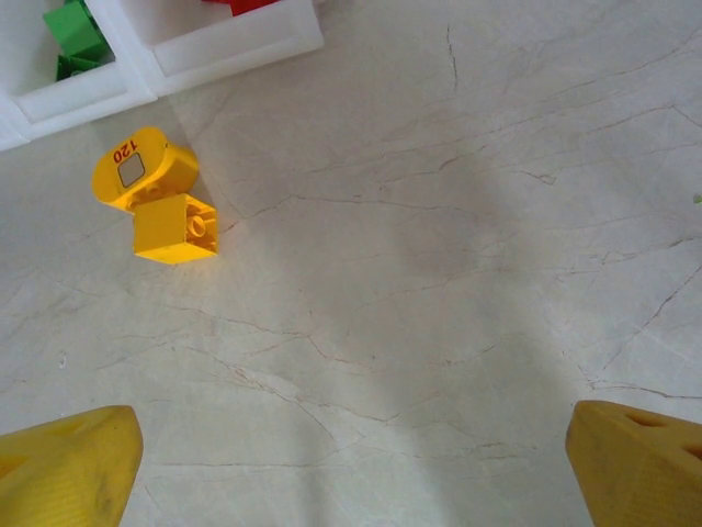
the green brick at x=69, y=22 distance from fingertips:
372 mm
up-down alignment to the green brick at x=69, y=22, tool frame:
94 mm up
